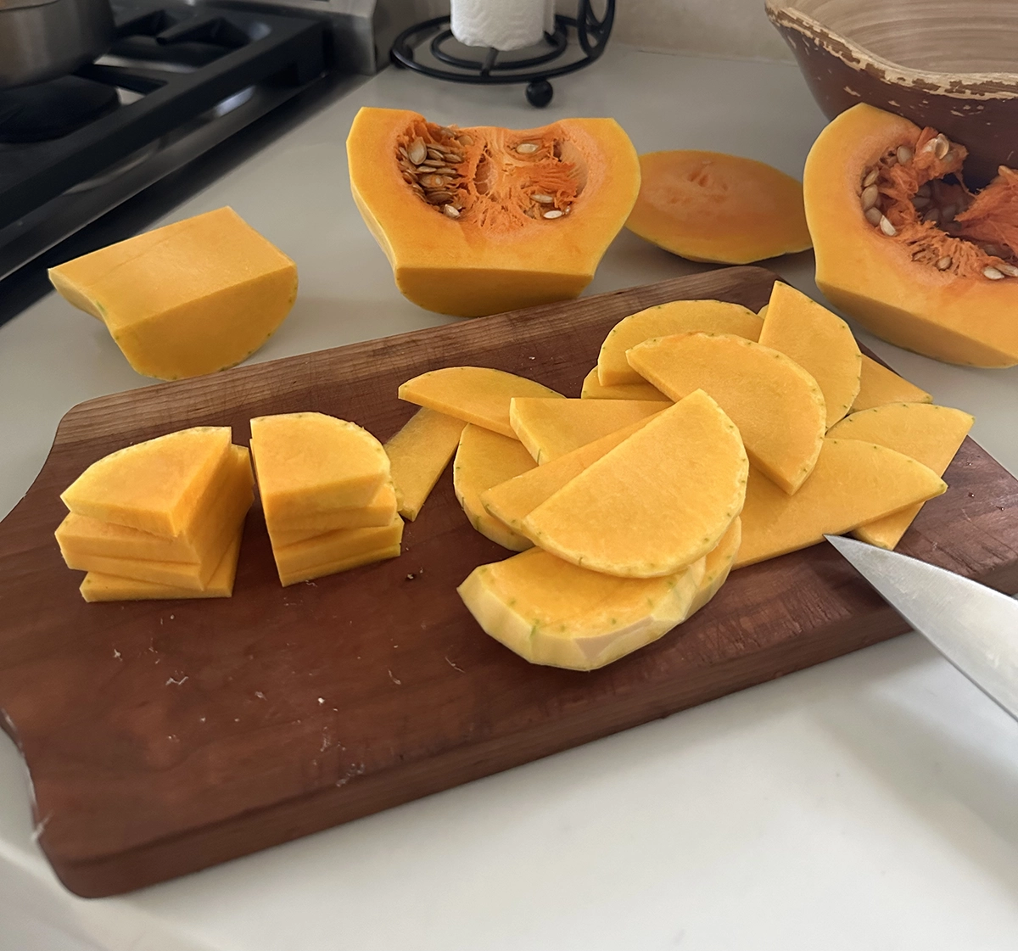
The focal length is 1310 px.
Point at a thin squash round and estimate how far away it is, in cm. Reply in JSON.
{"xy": [718, 208], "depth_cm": 60.7}
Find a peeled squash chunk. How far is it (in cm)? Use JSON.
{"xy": [490, 206], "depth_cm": 56.4}
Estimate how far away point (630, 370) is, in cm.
50.4
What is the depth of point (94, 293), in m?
0.520
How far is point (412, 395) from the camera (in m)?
0.497
